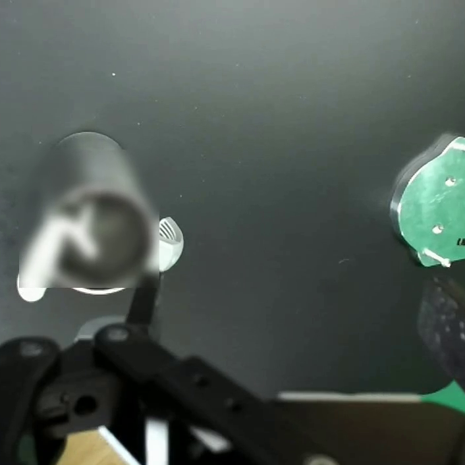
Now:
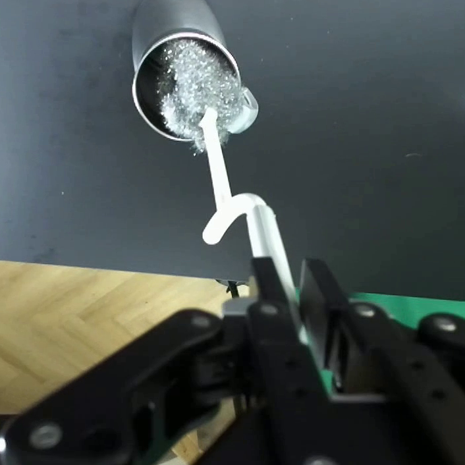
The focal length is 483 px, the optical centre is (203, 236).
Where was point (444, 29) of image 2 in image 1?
[344, 145]
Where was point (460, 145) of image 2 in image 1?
[386, 244]
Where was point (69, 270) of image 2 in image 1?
hidden
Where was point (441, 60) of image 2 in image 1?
[349, 172]
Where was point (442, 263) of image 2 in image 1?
[398, 359]
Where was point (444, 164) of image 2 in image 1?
[376, 264]
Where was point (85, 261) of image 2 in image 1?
hidden
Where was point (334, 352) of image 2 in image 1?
on the gripper
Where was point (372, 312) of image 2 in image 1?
on the gripper
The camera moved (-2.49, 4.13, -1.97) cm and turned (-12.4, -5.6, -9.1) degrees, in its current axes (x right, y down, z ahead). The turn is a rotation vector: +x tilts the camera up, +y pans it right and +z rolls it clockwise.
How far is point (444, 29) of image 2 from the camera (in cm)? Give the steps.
Match in image 1: (344, 145)
Lens distortion: small
With the camera's turn undone = (344, 145) rotated by (12.4, 5.6, 9.1) degrees = (431, 56)
Disparity in y = 56 − 29 = 27 px
Pixels from centre = 56 − 236 = -180 px
Depth = (focal length × move down − pixels from centre × move ahead) / disparity = (483 × 4.13 − (-180) × (-1.97)) / 27 = (1994.79 − 354.6) / 27 = 1640.19 / 27 = 60.7 cm
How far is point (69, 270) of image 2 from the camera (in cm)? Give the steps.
Match in image 1: hidden, so can't triangulate
Depth ≈ 161.3 cm
